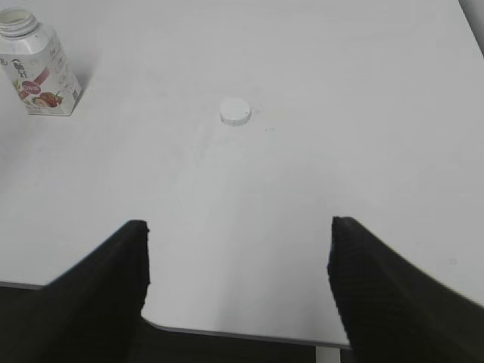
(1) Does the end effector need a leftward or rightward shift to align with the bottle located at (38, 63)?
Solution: left
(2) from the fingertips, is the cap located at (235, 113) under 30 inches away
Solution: yes
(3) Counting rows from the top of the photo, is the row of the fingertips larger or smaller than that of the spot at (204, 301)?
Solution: smaller
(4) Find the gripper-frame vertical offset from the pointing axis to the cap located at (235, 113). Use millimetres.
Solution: 54 millimetres down
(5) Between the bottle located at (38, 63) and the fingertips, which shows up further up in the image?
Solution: the bottle located at (38, 63)
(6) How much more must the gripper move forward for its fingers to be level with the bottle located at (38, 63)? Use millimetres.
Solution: 321 millimetres
